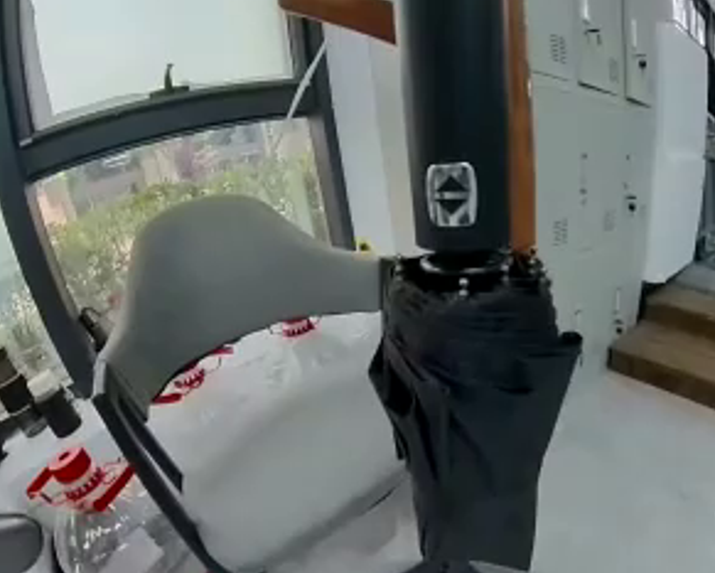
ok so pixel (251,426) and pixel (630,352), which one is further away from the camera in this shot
pixel (630,352)

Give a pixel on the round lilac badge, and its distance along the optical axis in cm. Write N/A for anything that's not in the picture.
N/A

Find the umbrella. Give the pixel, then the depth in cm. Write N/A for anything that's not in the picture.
(465,375), 11.0 cm

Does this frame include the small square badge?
yes

